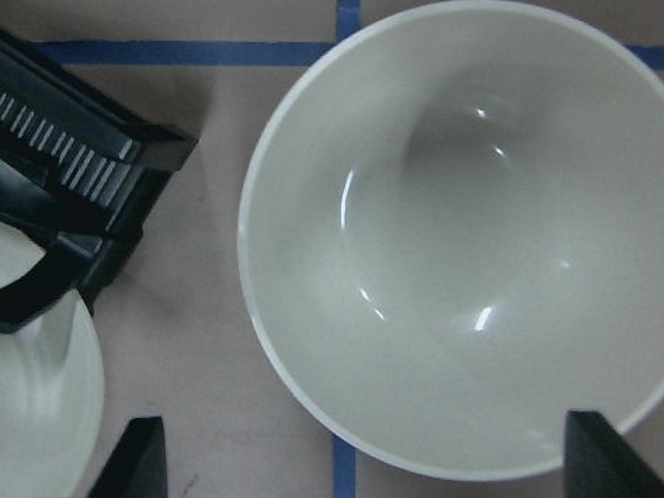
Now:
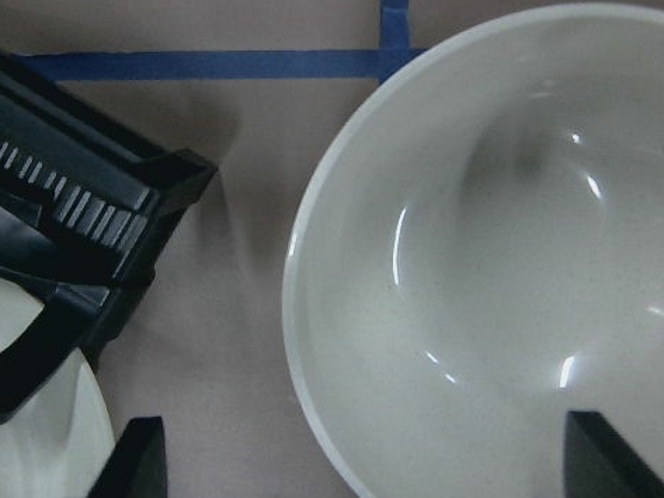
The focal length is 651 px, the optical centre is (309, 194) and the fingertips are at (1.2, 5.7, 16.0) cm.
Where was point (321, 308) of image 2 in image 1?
[278, 259]
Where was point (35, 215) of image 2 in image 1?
[43, 176]
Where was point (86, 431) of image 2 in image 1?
[80, 354]
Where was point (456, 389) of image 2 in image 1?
[396, 334]
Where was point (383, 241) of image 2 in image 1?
[336, 205]
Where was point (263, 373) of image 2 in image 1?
[235, 322]
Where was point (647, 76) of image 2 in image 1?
[541, 62]
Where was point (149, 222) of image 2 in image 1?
[138, 181]
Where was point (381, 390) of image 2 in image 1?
[329, 329]
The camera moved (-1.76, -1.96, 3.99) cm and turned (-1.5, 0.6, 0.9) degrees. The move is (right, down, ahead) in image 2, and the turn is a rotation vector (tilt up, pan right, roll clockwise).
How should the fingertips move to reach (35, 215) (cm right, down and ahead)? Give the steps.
Match in image 1: (43, 176)
Lens distortion: small
With the camera's turn undone = (43, 176) rotated by (1.5, -0.6, -0.9) degrees = (34, 163)
Shift in y = 163 − 215 = -52 px
Pixels from centre = 163 − 194 = -31 px
Depth = (focal length × move down − pixels from centre × move ahead) ÷ shift = (651 × (-1.96) − (-31) × 3.99) ÷ (-52) = (-1275.96 − (-123.69)) ÷ (-52) = -1152.27 ÷ (-52) = 22.2 cm
Right of the camera = (x − centre x) × depth ÷ focal length = (35 − 309) × 22.2 ÷ 651 = -9.3 cm
Down from the camera = (y − centre y) × depth ÷ focal length = (215 − 194) × 22.2 ÷ 651 = 0.7 cm
From the fingertips = (right, down, depth) − fingertips = (-9.3, 0.7, 22.2) − (1.2, 5.7, 16.0) = (-10.5, -5.0, 6.2) cm
Between the fingers? no
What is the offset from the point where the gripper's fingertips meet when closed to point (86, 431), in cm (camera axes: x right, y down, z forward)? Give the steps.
Match in image 1: (80, 354)
Lens distortion: small
With the camera's turn undone = (80, 354) rotated by (1.5, -0.6, -0.9) degrees = (76, 340)
Shift in y = 340 − 431 = -91 px
Pixels from centre = 340 − 194 = 146 px
Depth = (focal length × move down − pixels from centre × move ahead) ÷ shift = (651 × (-1.96) − 146 × 3.99) ÷ (-91) = (-1275.96 − 582.54) ÷ (-91) = -1858.5 ÷ (-91) = 20.4 cm
Right of the camera = (x − centre x) × depth ÷ focal length = (86 − 309) × 20.4 ÷ 651 = -7.0 cm
Down from the camera = (y − centre y) × depth ÷ focal length = (431 − 194) × 20.4 ÷ 651 = 7.4 cm
From the fingertips = (right, down, depth) − fingertips = (-7.0, 7.4, 20.4) − (1.2, 5.7, 16.0) = (-8.2, 1.7, 4.4) cm
Between the fingers? no
